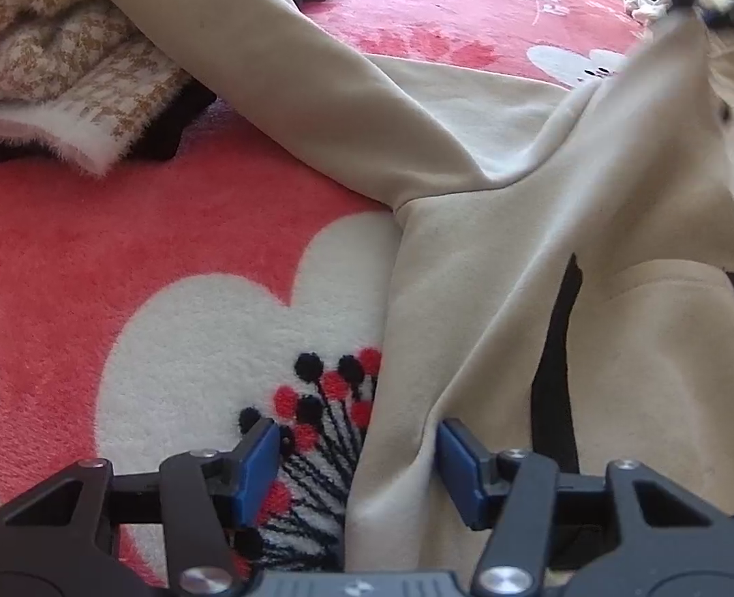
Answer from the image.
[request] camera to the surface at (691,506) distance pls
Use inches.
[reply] 2.8 in
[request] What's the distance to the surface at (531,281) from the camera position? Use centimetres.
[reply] 17.2 cm
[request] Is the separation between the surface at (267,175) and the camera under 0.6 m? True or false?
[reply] true
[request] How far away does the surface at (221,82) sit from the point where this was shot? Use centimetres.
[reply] 23.7 cm
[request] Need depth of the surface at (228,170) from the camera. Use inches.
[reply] 9.4 in
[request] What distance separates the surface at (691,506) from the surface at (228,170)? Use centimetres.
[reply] 23.3 cm
